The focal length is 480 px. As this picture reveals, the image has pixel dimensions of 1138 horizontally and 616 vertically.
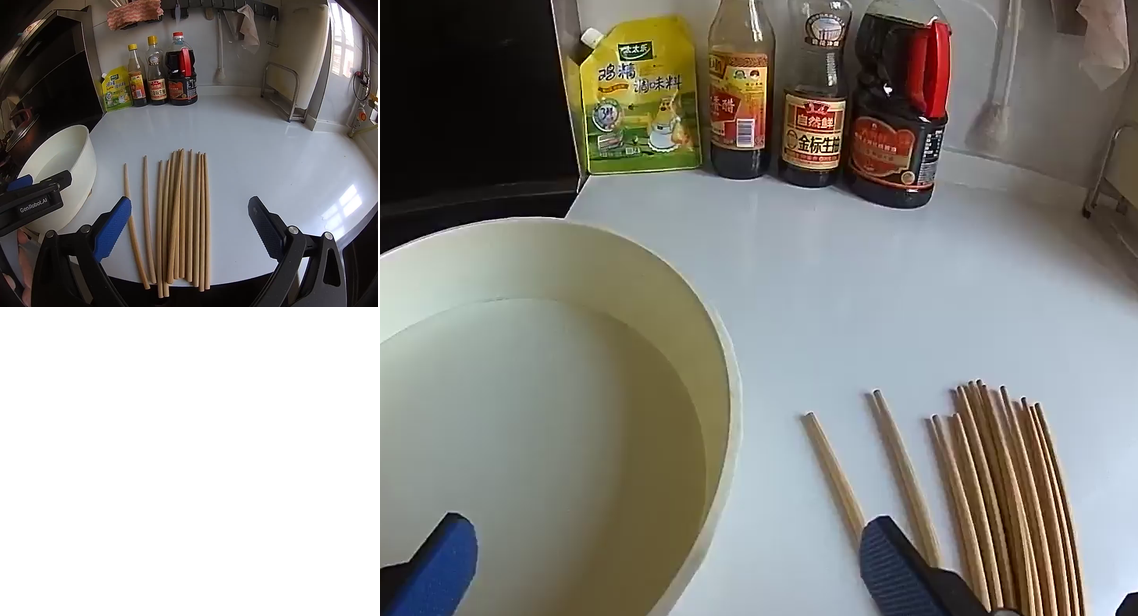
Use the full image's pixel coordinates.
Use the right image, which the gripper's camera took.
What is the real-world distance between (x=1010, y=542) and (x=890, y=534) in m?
0.17

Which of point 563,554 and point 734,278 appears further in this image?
point 734,278

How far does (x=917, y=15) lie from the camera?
14.59 inches

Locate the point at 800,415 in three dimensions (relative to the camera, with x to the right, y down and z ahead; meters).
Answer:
(0.024, 0.060, 0.268)

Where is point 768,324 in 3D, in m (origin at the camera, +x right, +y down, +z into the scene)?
(0.006, 0.011, 0.325)

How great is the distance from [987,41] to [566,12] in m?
0.46

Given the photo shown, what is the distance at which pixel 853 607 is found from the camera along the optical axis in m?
0.18

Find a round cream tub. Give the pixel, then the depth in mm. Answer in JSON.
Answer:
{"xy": [717, 346], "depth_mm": 192}

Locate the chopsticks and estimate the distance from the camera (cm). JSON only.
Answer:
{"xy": [1006, 510], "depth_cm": 22.5}

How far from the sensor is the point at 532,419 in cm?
22.1

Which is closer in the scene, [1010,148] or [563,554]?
[563,554]

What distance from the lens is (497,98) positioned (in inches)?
15.88

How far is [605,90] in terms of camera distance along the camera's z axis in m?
0.46

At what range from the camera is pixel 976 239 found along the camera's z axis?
45.2 centimetres

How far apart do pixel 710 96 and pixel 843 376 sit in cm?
31.8

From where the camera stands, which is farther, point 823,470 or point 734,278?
point 734,278

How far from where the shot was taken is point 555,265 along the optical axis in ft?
0.90

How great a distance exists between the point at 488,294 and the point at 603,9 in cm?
35.0

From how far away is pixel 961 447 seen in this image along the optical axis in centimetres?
25.7
